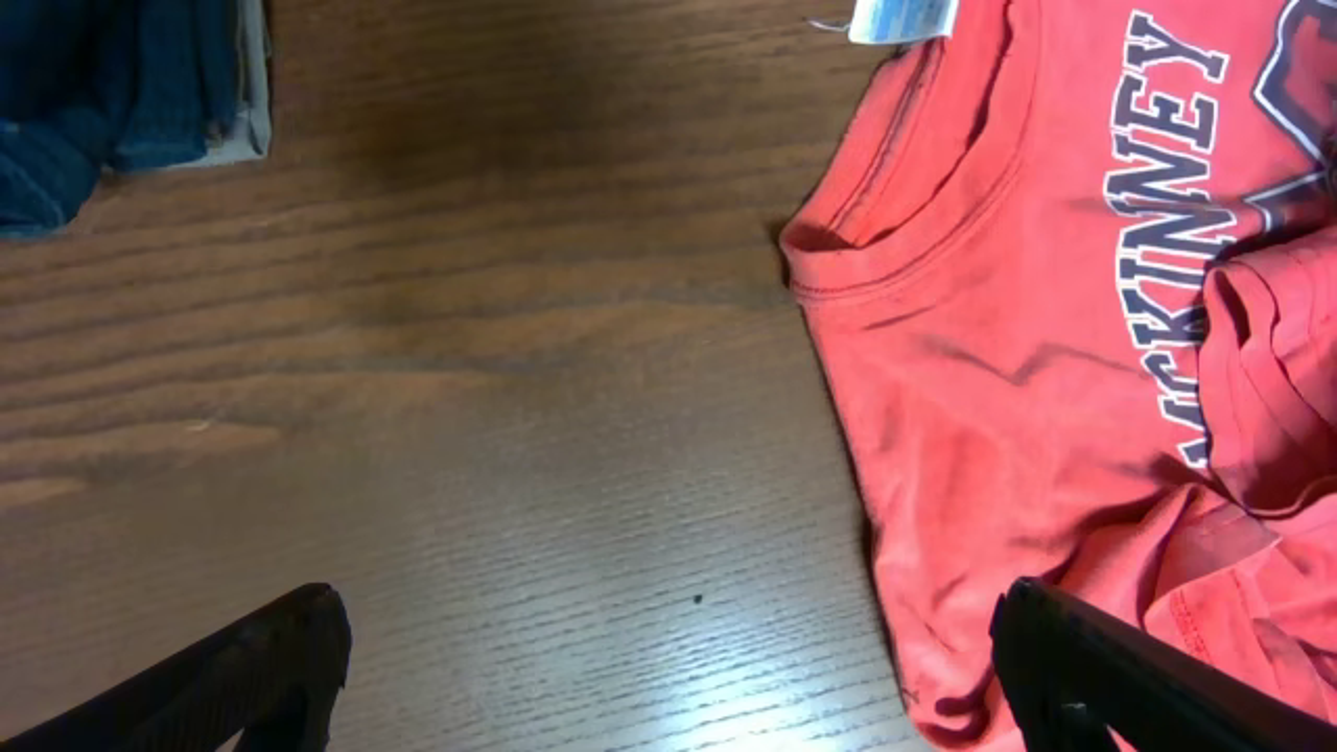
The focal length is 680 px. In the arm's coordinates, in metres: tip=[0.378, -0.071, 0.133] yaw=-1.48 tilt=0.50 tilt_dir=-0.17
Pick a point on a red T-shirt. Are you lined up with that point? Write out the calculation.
Red T-shirt: at (1079, 155)
Where the gripper would land: (612, 481)
Error right in the picture: about 0.175 m
Error up in the picture: about 0.124 m
Picture right, in the arm's axes = (cos(yaw), sin(yaw)) = (cos(-1.48), sin(-1.48)) = (0.091, -0.996)
Picture up, in the arm's axes = (-sin(yaw), cos(yaw)) = (0.996, 0.091)
Move = error right * picture right + error up * picture up = 0.175 * (0.091, -0.996) + 0.124 * (0.996, 0.091) = (0.139, -0.163) m
New position = tip + move = (0.378, -0.071) + (0.139, -0.163) = (0.517, -0.234) m
Length of the move = sqrt(0.139^2 + (-0.163)^2) = 0.214 m
Lined up (within 0.02 m)? 0.214 >= 0.02, so no
